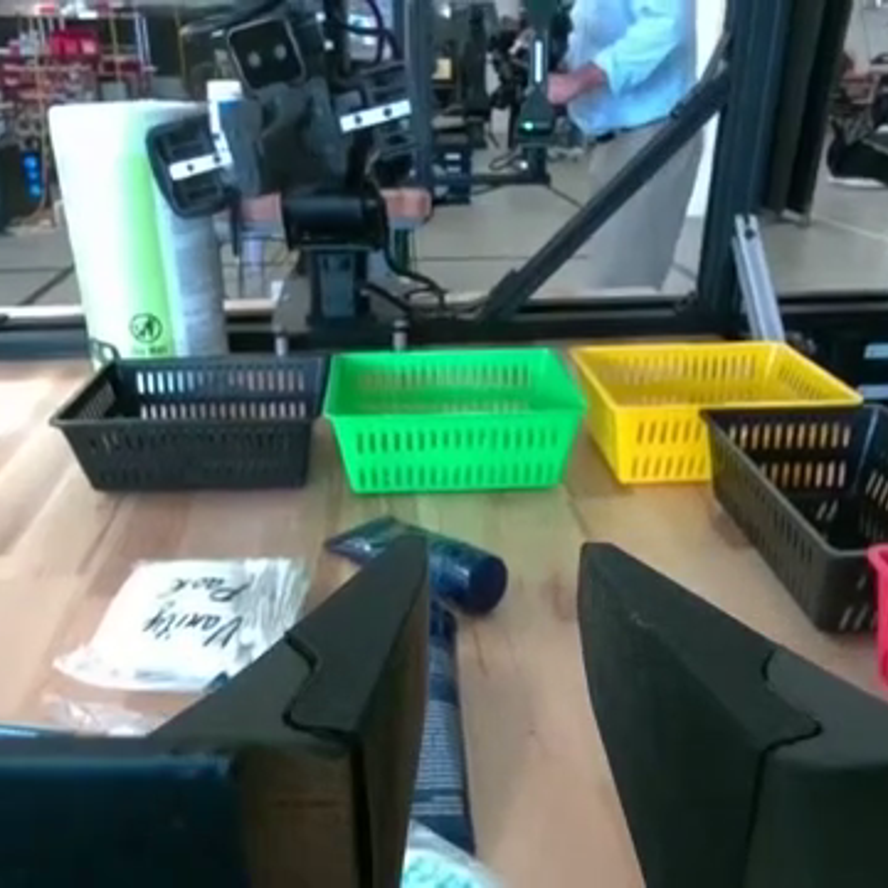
Query: Quick check: width of the black basket seen at <186, 423>? Round it.
Result: About 15 cm.
Query: What distance is the black basket seen at <186, 423> from the camera at? Round it.
Result: About 46 cm.
